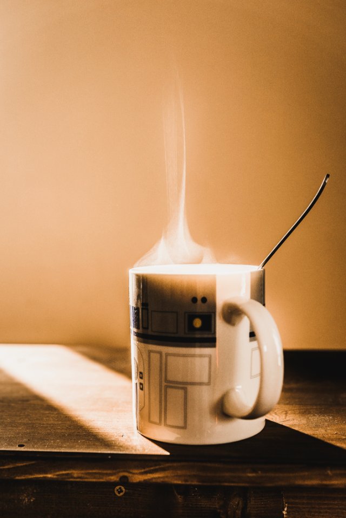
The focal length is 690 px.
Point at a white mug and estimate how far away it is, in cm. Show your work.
Position in the image: (202, 353)
Edge pixels: (194, 265), (212, 443)
Size in the image = sqrt((212 - 194)**2 + (443 - 265)**2) = 179 px
Actual size ~ 10.3 cm
Depth = focal length * actual size / size in the image = 690 * 10.3 / 179 = 39.7 cm
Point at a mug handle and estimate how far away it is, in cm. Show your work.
Position in the image: (266, 356)
Edge pixels: (253, 300), (257, 416)
Size in the image = sqrt((257 - 253)**2 + (416 - 300)**2) = 116 px
Actual size ~ 6.3 cm
Depth = focal length * actual size / size in the image = 690 * 6.3 / 116 = 37.5 cm
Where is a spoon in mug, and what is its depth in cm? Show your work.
Position in the image: (296, 223)
Edge pixels: (259, 269), (328, 174)
Size in the image = sqrt((328 - 259)**2 + (269 - 174)**2) = 117 px
Actual size ~ 6.9 cm
Depth = focal length * actual size / size in the image = 690 * 6.9 / 117 = 40.7 cm
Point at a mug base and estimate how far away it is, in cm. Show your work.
Position in the image: (210, 436)
Edge pixels: (141, 434), (262, 429)
Size in the image = sqrt((262 - 141)**2 + (434 - 429)**2) = 121 px
Actual size ~ 7.0 cm
Depth = focal length * actual size / size in the image = 690 * 7.0 / 121 = 39.9 cm
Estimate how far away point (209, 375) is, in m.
0.394
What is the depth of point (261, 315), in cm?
37.6
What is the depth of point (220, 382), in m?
0.395
